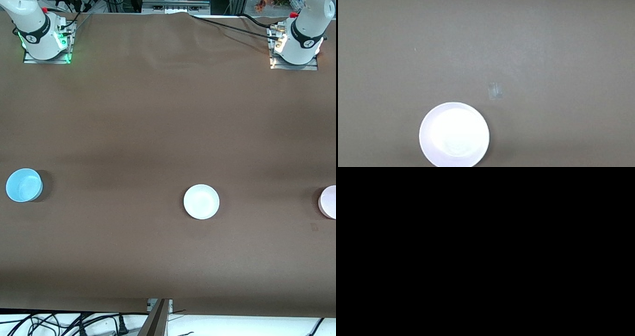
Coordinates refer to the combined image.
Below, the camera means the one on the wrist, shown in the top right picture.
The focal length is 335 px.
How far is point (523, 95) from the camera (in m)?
0.603
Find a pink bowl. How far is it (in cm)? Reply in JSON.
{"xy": [454, 137], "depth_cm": 60.7}
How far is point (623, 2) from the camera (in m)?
0.586
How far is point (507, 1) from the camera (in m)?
0.587
